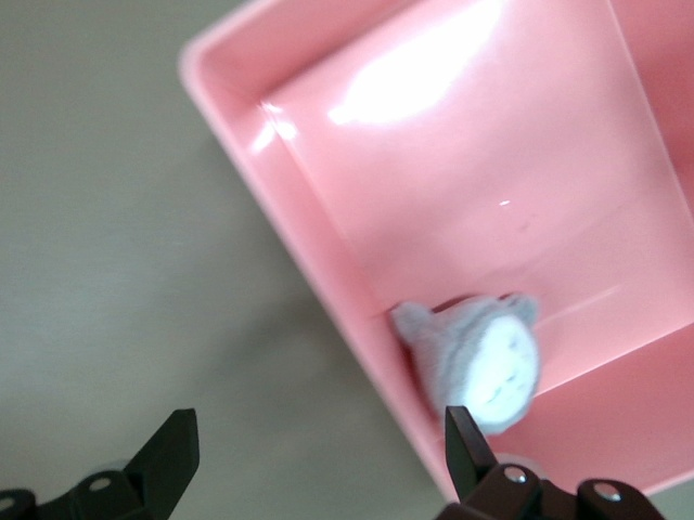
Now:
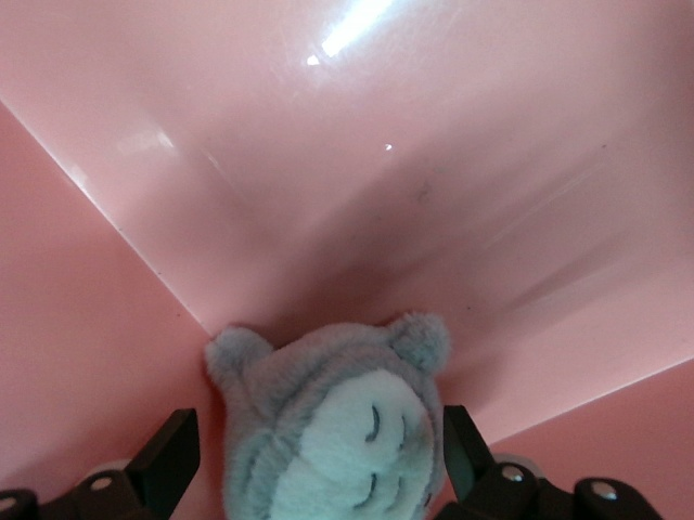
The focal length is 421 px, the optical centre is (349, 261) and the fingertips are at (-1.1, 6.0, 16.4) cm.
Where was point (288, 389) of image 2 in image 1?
[466, 323]
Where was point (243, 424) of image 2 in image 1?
[440, 342]
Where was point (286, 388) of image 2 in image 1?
[465, 322]
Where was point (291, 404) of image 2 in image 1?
[470, 328]
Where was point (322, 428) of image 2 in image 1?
[490, 339]
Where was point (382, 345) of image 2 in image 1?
[506, 306]
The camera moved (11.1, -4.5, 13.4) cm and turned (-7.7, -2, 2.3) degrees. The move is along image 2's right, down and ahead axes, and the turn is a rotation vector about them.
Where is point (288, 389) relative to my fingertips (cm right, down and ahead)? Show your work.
Same point in image 1: (466, 323)
Lens distortion: small
With the camera's turn undone = (466, 323) rotated by (7.7, 2, -2.3) degrees = (482, 261)
Shift in x = 482 - 288 = 194 px
Pixels from centre = 482 - 349 = 133 px
Depth = (focal length * move right - pixels from centre * move ahead) / shift = (421 * 11.1 - 133 * 13.4) / 194 = (4673.1 - 1782.2) / 194 = 2890.9 / 194 = 14.9 cm
Right of the camera = (x - centre x) * depth / focal length = (288 - 349) * 14.9 / 421 = -2.2 cm
Down from the camera = (y - centre y) * depth / focal length = (389 - 261) * 14.9 / 421 = 4.5 cm
Offset = (right, down, depth) - fingertips = (-2.2, 4.5, 14.9) - (-1.1, 6.0, 16.4) = (-1.1, -1.5, -1.5) cm
Between the fingers? maybe
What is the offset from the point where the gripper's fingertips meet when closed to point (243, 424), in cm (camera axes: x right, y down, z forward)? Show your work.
Same point in image 1: (440, 342)
Lens distortion: small
With the camera's turn undone = (440, 342) rotated by (7.7, 2, -2.3) degrees = (456, 281)
Shift in x = 456 - 243 = 213 px
Pixels from centre = 456 - 349 = 107 px
Depth = (focal length * move right - pixels from centre * move ahead) / shift = (421 * 11.1 - 107 * 13.4) / 213 = (4673.1 - 1433.8) / 213 = 3239.3 / 213 = 15.2 cm
Right of the camera = (x - centre x) * depth / focal length = (243 - 349) * 15.2 / 421 = -3.8 cm
Down from the camera = (y - centre y) * depth / focal length = (424 - 261) * 15.2 / 421 = 5.9 cm
Offset = (right, down, depth) - fingertips = (-3.8, 5.9, 15.2) - (-1.1, 6.0, 16.4) = (-2.7, -0.1, -1.2) cm
Between the fingers? maybe
